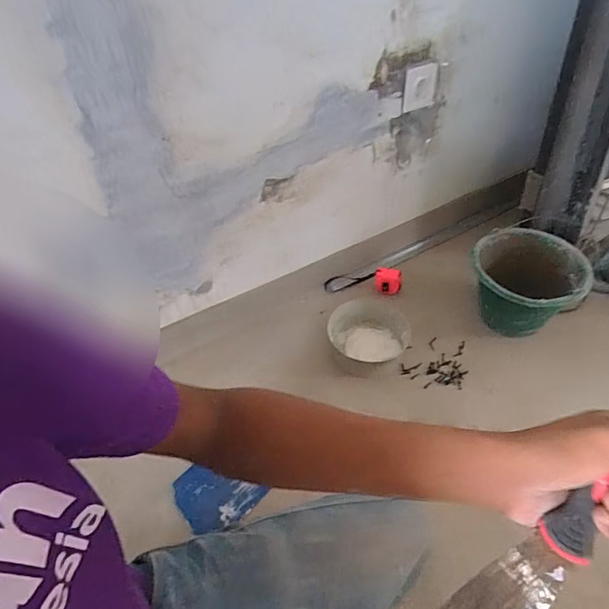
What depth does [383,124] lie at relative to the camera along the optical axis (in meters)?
0.955

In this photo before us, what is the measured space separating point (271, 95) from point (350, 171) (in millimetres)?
254

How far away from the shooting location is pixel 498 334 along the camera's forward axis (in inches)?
39.39

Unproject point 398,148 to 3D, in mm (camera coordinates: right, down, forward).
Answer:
(232, -370, 1026)

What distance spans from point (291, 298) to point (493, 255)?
0.524m

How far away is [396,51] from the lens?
2.823ft

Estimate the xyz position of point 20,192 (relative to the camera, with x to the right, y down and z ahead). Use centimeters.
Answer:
(-39.4, -15.8, 69.7)

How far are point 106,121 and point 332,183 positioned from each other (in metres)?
0.444

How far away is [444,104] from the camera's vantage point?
1.016 meters

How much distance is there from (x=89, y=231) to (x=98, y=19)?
0.307 metres

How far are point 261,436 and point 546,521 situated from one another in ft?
0.700

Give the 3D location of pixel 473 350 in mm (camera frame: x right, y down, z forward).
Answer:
(414, 111, 989)

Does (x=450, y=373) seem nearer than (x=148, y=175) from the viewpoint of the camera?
No

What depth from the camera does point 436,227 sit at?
4.322 feet

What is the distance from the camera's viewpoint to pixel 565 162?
41.06 inches

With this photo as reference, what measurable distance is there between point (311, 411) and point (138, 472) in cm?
60.5

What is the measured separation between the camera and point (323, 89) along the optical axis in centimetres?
82.5

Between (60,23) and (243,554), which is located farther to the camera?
(60,23)

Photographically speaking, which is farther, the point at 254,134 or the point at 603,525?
the point at 254,134

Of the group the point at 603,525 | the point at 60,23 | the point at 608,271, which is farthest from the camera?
the point at 608,271

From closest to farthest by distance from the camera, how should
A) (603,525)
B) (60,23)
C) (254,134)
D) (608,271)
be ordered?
(603,525) < (60,23) < (254,134) < (608,271)

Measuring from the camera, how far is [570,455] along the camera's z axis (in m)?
0.238

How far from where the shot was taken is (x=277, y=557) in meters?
0.505
